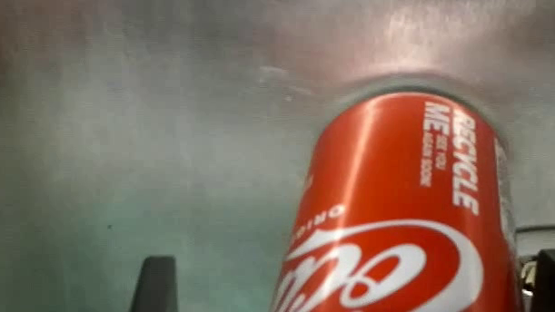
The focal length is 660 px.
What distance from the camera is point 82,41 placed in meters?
0.192

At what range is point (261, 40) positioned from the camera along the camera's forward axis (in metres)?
0.191

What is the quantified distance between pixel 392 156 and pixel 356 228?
0.084ft

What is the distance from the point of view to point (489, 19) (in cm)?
17.7

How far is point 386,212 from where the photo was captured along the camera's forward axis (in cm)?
15.0

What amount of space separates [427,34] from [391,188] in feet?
0.163

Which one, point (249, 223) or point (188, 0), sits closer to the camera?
point (188, 0)

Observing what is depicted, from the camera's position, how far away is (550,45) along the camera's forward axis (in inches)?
7.01

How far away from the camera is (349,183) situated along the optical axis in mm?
162

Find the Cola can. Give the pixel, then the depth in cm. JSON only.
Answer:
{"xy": [395, 184], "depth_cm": 15.6}

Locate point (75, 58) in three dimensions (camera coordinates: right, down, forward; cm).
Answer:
(-6.0, -2.9, 19.5)

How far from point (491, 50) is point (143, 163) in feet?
0.363

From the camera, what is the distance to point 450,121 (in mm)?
178

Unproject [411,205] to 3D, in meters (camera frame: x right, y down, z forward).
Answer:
(0.030, 0.011, 0.151)

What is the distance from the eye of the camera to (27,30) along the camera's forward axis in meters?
0.180

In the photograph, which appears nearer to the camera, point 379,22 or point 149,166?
point 379,22

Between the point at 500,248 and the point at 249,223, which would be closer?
the point at 500,248

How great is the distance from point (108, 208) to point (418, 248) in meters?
0.122
